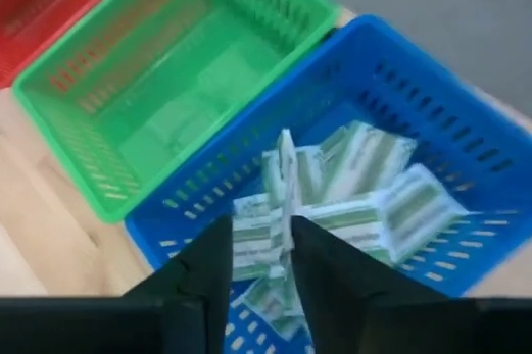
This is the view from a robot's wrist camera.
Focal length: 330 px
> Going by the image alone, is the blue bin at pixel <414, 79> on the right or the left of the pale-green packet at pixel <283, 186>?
right
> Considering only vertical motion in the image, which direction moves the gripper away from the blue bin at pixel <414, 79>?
down
